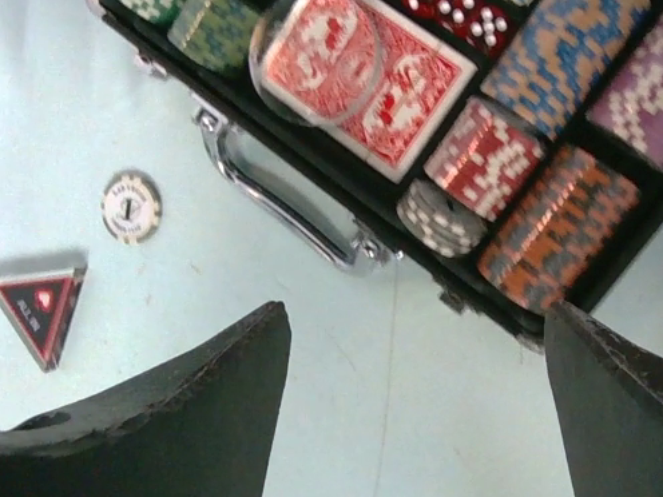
Depth to the spot at pixel (399, 426), please.
[a] 4.9 cm [b] 30.6 cm [c] 9.0 cm [d] 16.6 cm
b
The spot at pixel (366, 277) or the spot at pixel (165, 426), which one's closer?
[a] the spot at pixel (366, 277) [b] the spot at pixel (165, 426)
b
How far away from the viewer does the spot at pixel (261, 229) sit?
[a] 71.3 cm [b] 32.7 cm [c] 15.0 cm
b
In this picture, how far from the camera is the spot at pixel (364, 211)?
[a] 18.0 cm [b] 26.5 cm
b
What's the z-distance of the spot at pixel (154, 30) from the camera?
[a] 14.3 cm [b] 20.5 cm [c] 29.4 cm
c
Quick one: depth of the spot at pixel (445, 112)?
[a] 15.3 cm [b] 25.8 cm [c] 43.6 cm
b
Estimate the real-world distance between the spot at pixel (165, 426) and the spot at pixel (399, 426).
[a] 14.5 cm [b] 24.0 cm
b
